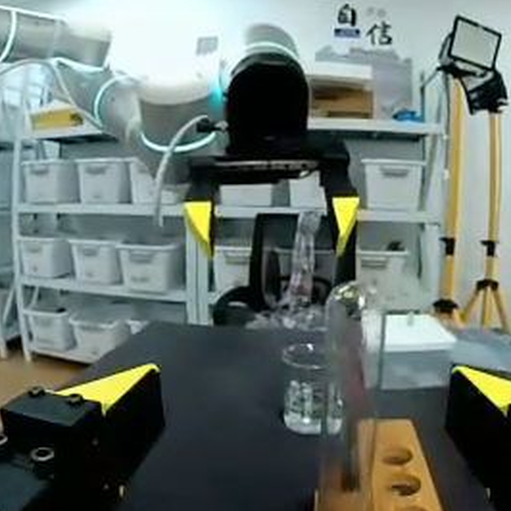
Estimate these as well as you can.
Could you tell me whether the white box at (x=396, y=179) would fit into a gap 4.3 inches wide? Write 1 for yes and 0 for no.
0
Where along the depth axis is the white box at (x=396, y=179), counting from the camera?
Close to 1818 millimeters.
